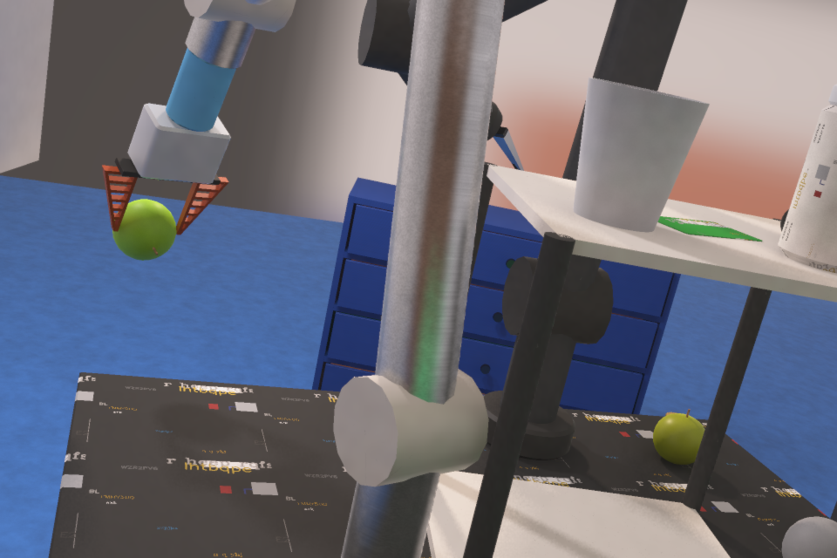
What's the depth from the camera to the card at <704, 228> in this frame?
That's 28.4 inches.
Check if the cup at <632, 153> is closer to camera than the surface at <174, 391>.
Yep
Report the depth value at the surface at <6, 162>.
About 196.6 inches.
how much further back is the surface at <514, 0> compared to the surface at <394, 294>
14.2 inches, approximately.
